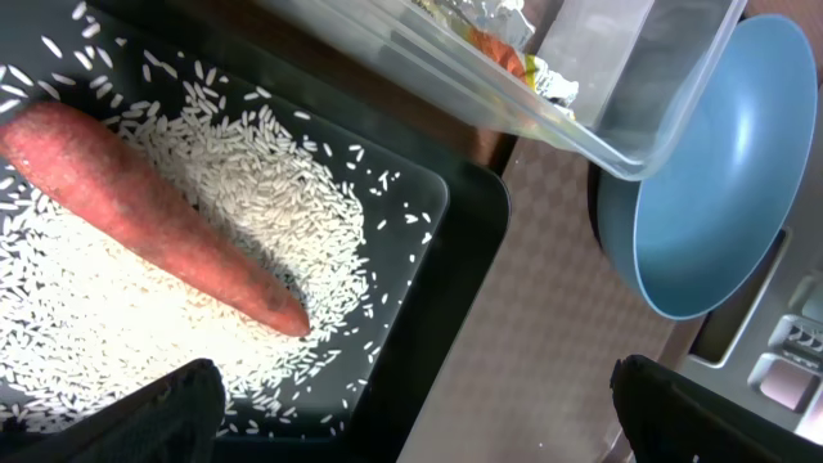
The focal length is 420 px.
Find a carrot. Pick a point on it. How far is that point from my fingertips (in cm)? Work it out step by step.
Where the fingertips would meet: at (410, 380), depth: about 9.5 cm
Carrot: at (72, 158), depth: about 12.6 cm
Ahead = object depth - fingertip depth = 12.6 - 9.5 = 3.1 cm
Right of the fingertips: about -10.4 cm
Down from the fingertips: about -5.6 cm
Straight-line distance = sqrt(ahead^2 + right^2 + down^2) = sqrt(3.1^2 + (-10.4)^2 + (-5.6)^2) = 12.2 cm
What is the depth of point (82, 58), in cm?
14.1
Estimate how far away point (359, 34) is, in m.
0.164
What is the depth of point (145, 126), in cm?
15.5
